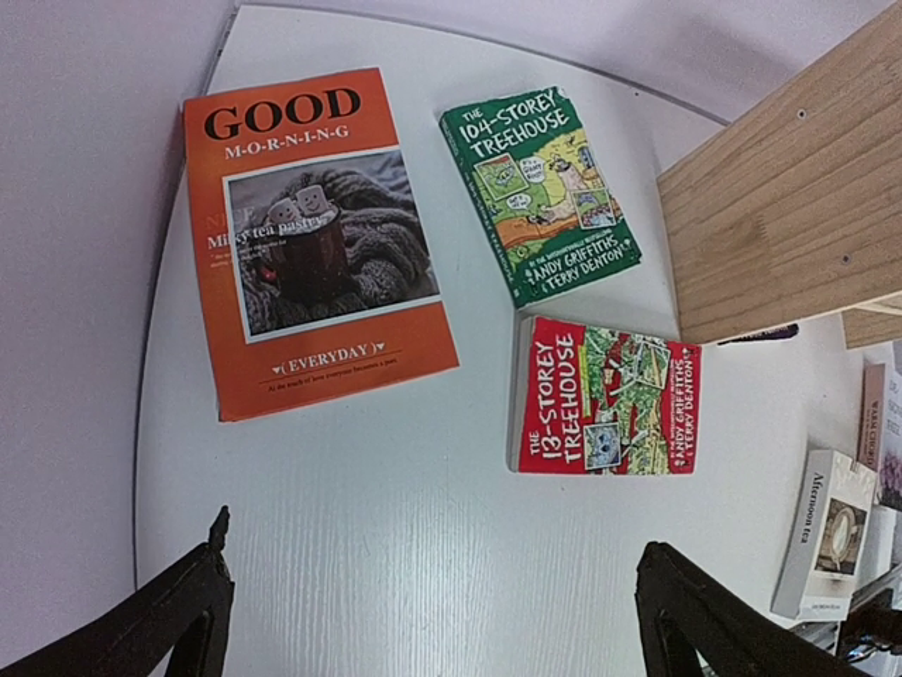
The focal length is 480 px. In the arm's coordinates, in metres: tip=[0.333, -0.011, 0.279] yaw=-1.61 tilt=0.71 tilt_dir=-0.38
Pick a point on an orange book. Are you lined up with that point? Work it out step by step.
Orange book: at (324, 309)
Where the gripper would land if lowered vertically: (340, 476)
Gap right in the picture ≈ -0.018 m
Gap up in the picture ≈ 0.120 m
Picture right, in the arm's axes = (cos(yaw), sin(yaw)) = (cos(-1.61), sin(-1.61)) = (-0.039, -0.999)
Picture up, in the arm's axes = (-sin(yaw), cos(yaw)) = (0.999, -0.039)
Move = gap right × picture right + gap up × picture up = -0.018 × (-0.039, -0.999) + 0.120 × (0.999, -0.039) = (0.121, 0.013) m
Target = tip + move = (0.333, -0.011) + (0.121, 0.013) = (0.454, 0.002) m
Distance to move = √(0.121² + 0.013²) = 0.122 m
Lined up (within 0.02 m)? 0.122 ≥ 0.02, so no
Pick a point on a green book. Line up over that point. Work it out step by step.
Green book: at (553, 219)
Where the gripper would land if lowered vertically: (340, 476)
Gap right in the picture ≈ 0.175 m
Gap up in the picture ≈ 0.221 m
Picture right, in the arm's axes = (cos(yaw), sin(yaw)) = (cos(-1.61), sin(-1.61)) = (-0.039, -0.999)
Picture up, in the arm's axes = (-sin(yaw), cos(yaw)) = (0.999, -0.039)
Move = gap right × picture right + gap up × picture up = 0.175 × (-0.039, -0.999) + 0.221 × (0.999, -0.039) = (0.214, -0.183) m
Target = tip + move = (0.333, -0.011) + (0.214, -0.183) = (0.547, -0.194) m
Distance to move = √(0.214² + (-0.183)²) = 0.282 m
Lined up before the move (within 0.02 m)? 0.282 ≥ 0.02, so no
